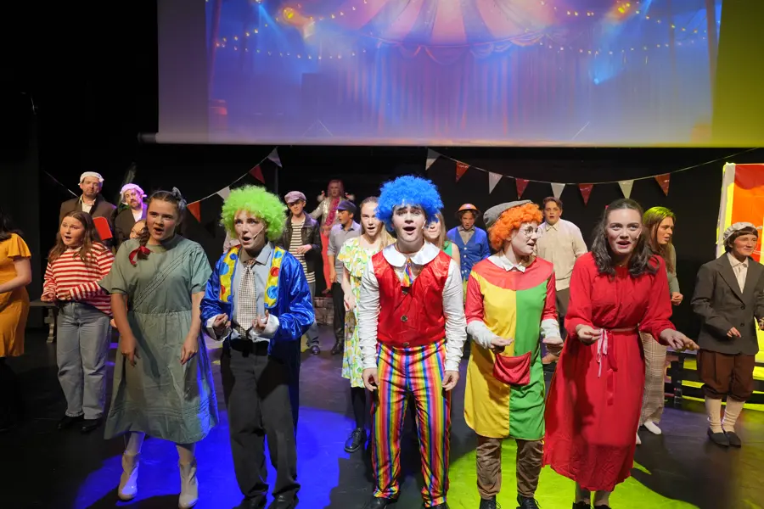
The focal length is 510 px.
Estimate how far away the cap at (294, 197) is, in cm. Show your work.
Endpoints: (284, 199), (306, 196)
Real span ≈ 21.8 cm
Apparent span = √((306 - 284)² + (199 - 196)²) = 22 px
Distance = focal length · real span / apparent span = 510 · 21.8 / 22 = 505.4 cm
